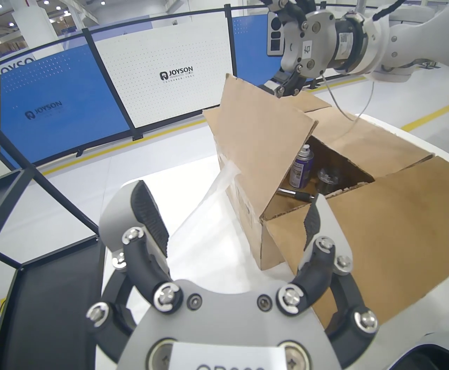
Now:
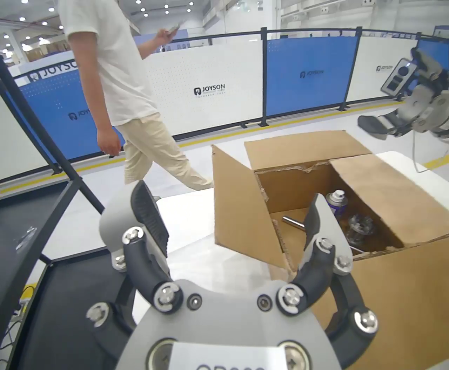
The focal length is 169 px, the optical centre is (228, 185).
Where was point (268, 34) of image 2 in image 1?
[232, 11]
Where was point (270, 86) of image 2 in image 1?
[240, 67]
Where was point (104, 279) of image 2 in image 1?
[80, 275]
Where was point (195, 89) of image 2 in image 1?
[162, 74]
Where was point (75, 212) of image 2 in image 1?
[46, 217]
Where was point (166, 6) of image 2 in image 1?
out of view
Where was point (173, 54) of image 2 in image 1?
[135, 37]
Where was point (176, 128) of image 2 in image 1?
[144, 118]
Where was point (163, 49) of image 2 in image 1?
[124, 33]
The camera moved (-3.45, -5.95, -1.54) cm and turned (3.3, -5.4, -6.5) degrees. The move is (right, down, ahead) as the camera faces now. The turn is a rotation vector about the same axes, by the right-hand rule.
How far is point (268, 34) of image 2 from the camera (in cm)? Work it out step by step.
Same point in image 1: (232, 11)
Lens distortion: too large to triangulate
Depth by eye ≈ 189.9 cm
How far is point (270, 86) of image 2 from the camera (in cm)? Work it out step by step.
Same point in image 1: (240, 67)
Lens distortion: small
Without the rotation = (240, 67) rotated by (-3.3, 5.4, 6.5) degrees = (268, 82)
Parallax in y = 82 - 86 = -4 px, too small to triangulate
Depth by eye ≈ 219.4 cm
